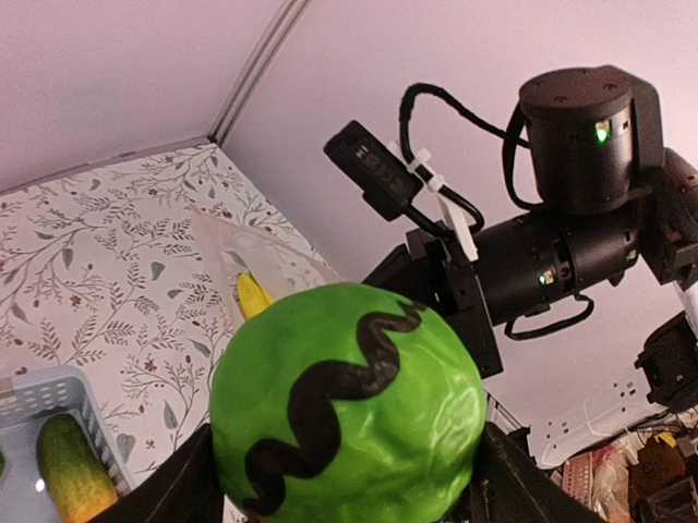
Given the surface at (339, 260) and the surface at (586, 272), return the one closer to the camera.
the surface at (586, 272)
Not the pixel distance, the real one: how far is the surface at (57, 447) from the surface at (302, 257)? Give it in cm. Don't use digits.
forty-seven centimetres
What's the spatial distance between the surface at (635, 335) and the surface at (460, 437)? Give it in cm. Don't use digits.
sixty-eight centimetres
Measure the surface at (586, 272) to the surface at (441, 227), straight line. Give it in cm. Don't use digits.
nine centimetres
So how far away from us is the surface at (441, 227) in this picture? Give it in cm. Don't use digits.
eighteen centimetres
